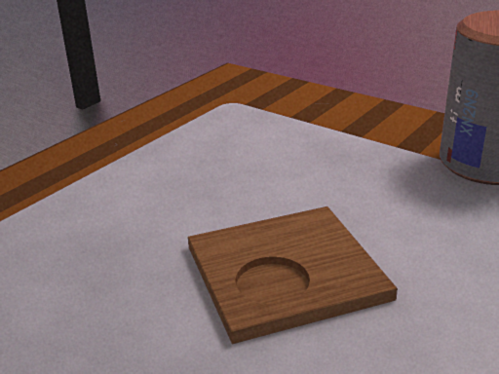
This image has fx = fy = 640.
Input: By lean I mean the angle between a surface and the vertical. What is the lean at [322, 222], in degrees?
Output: 90
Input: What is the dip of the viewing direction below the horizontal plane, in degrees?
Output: 31
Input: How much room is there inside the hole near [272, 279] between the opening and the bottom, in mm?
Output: 5
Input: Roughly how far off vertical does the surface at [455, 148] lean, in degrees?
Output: 0
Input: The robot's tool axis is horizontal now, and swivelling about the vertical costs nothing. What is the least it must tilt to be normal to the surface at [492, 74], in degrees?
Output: 0
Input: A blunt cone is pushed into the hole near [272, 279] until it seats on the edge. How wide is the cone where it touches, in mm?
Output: 43
